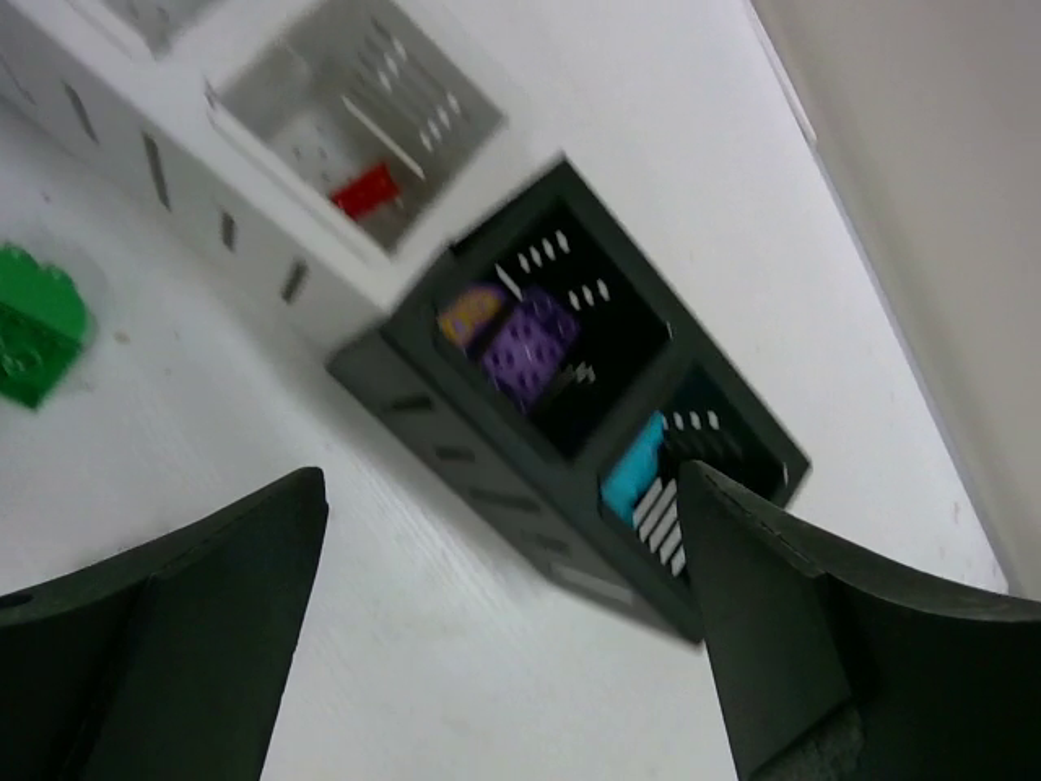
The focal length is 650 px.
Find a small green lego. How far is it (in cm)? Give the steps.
Pixel: (44, 318)
Edge pixels: (45, 266), (45, 397)
Apparent span = 397 - 266 = 131 px
Real span ~ 5.4 cm
Depth = focal length * real span / apparent span = 650 * 5.4 / 131 = 26.8 cm
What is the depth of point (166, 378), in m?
0.305
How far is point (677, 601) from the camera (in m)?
0.269
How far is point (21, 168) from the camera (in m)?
0.285
